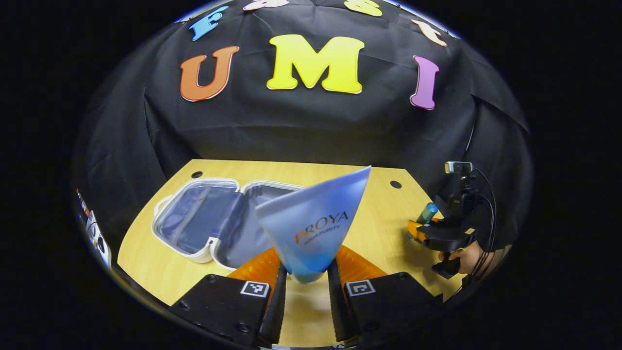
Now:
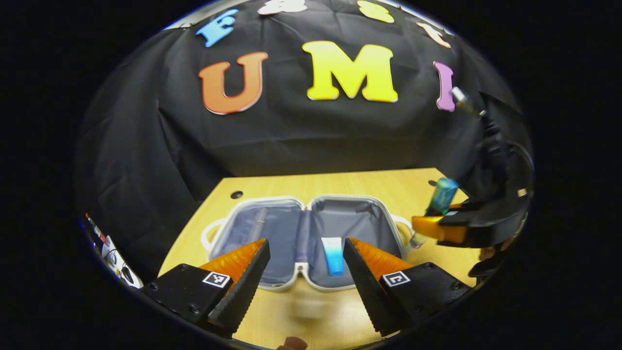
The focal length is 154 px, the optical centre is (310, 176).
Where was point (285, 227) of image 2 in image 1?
[219, 205]
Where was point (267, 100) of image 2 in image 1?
[231, 90]
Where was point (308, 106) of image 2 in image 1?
[267, 96]
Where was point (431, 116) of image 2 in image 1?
[401, 112]
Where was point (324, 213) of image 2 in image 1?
[260, 198]
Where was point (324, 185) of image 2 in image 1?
[275, 172]
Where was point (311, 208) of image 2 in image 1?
[245, 191]
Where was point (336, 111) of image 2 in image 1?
[294, 101]
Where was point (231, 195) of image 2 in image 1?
[192, 175]
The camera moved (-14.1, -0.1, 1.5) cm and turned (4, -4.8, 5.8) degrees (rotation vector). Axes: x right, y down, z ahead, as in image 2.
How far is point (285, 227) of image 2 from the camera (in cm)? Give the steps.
Match in image 1: (219, 205)
Lens distortion: too large to triangulate
Estimated depth ≈ 34.1 cm
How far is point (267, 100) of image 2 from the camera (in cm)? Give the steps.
Match in image 1: (231, 90)
Lens distortion: too large to triangulate
Estimated depth ≈ 48.4 cm
